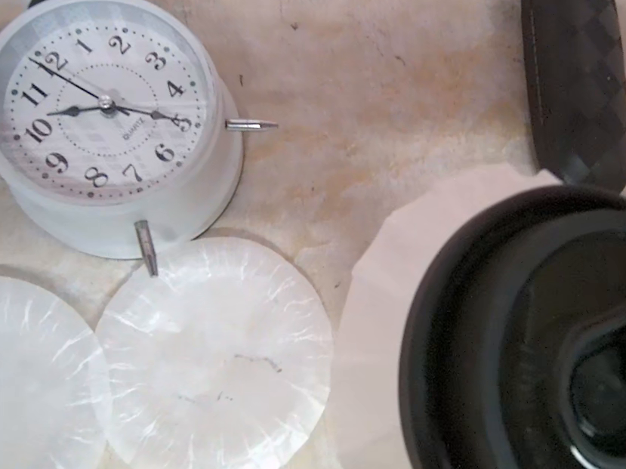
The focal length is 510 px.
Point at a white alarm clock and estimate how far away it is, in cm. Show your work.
Location: (90, 103)
Edges: (11, 190), (156, 6)
Size in the image = sqrt((156 - 11)**2 + (190 - 6)**2) = 234 px
Real size ~ 10.2 cm
Distance = focal length * real size / size in the image = 510 * 10.2 / 234 = 22.2 cm
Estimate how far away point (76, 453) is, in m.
0.24
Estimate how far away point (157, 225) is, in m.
0.24
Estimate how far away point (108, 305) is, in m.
0.26
